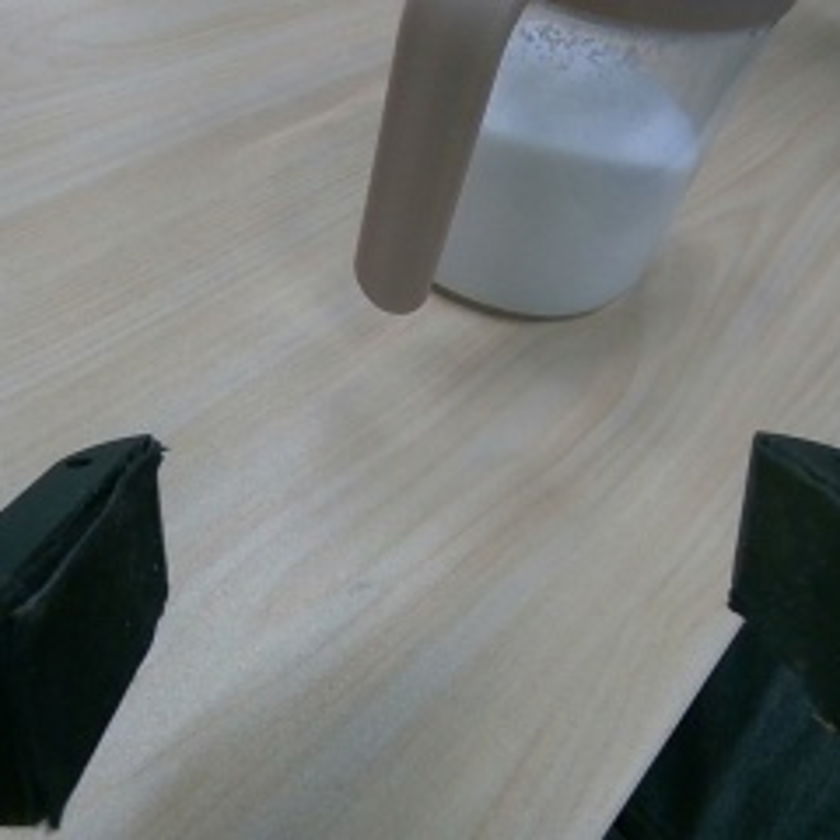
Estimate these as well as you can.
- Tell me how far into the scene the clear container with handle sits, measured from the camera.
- 16.0 cm
